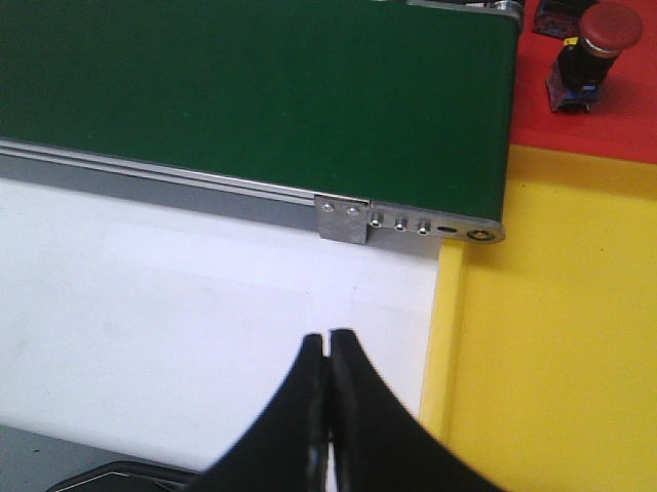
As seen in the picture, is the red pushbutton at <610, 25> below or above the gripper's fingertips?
In the picture, the red pushbutton at <610, 25> is above the gripper's fingertips.
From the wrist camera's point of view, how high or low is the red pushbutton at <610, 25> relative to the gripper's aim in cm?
8.3cm up relative to the gripper axis.
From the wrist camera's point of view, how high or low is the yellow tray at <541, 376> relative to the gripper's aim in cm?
12.3cm down relative to the gripper axis.
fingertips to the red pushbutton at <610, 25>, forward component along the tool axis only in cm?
Around 23.9cm forward.
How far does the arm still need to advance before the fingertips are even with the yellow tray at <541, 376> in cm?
Looks like 16.5cm.
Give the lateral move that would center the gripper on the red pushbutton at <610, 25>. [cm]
Probably 17.5cm right.
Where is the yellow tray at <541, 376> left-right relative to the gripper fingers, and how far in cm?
Roughly 13.2cm right for the yellow tray at <541, 376>.
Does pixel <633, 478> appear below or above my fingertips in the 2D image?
Pixel <633, 478> appears below the fingertips in the 2D image.
